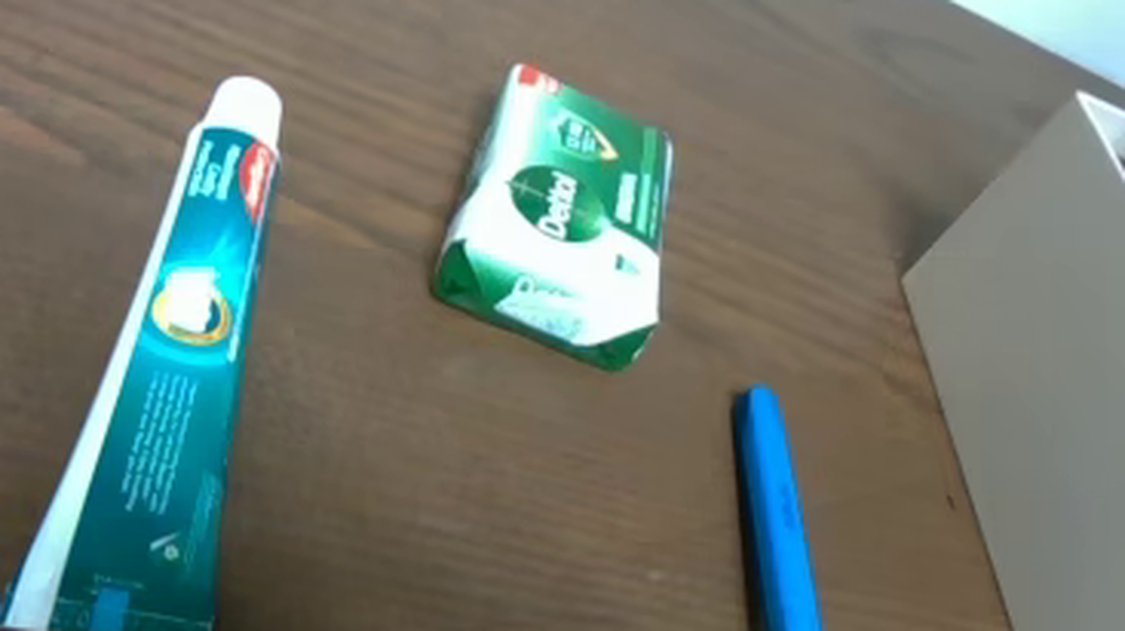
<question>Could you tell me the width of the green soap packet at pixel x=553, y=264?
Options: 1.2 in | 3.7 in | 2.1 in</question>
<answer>2.1 in</answer>
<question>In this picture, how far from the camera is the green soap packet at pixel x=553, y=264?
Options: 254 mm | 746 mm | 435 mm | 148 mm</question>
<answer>254 mm</answer>
